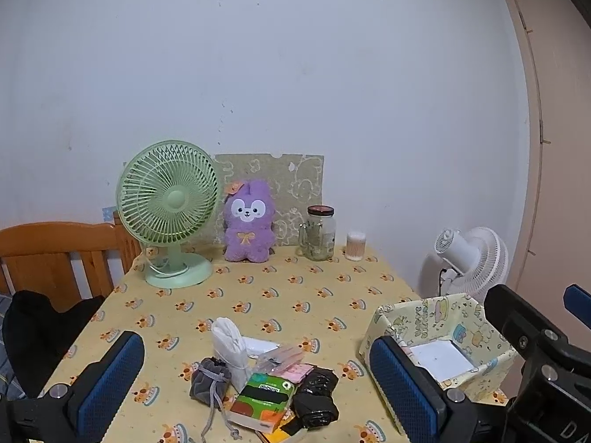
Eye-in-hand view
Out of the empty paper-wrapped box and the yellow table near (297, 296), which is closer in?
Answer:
Depth-wise, of the empty paper-wrapped box and the yellow table, the nearer is the empty paper-wrapped box.
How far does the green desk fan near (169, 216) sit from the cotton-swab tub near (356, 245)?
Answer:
The green desk fan lies at a distance from the cotton-swab tub of about 499 mm.
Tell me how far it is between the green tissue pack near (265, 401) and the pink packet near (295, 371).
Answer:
The green tissue pack and the pink packet sit about 67 mm from each other.
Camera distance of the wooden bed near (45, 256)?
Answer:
The depth at the wooden bed is 771 mm.
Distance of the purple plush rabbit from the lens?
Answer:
In this image, the depth of the purple plush rabbit is roughly 706 mm.
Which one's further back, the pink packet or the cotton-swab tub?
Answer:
Between the pink packet and the cotton-swab tub, the greater distance from the camera belongs to the cotton-swab tub.
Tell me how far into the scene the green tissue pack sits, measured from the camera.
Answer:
Looking through the camera, the green tissue pack is about 272 mm away.
